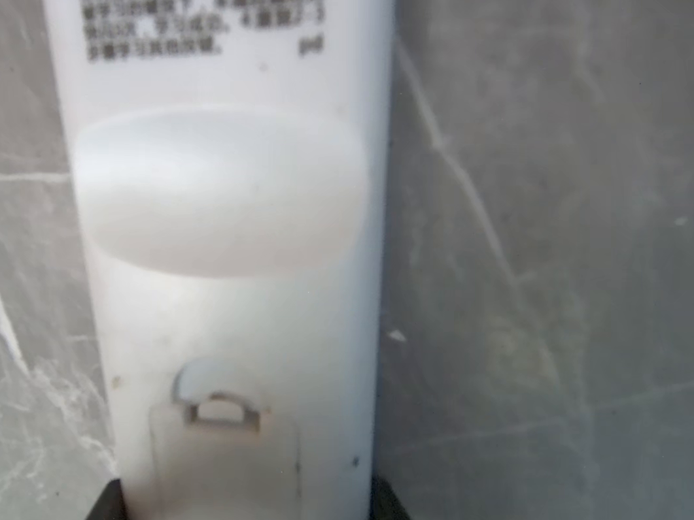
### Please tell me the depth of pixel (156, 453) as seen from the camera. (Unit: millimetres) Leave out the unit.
71

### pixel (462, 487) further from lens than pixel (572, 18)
Yep.

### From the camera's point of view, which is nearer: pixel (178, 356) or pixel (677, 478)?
pixel (178, 356)

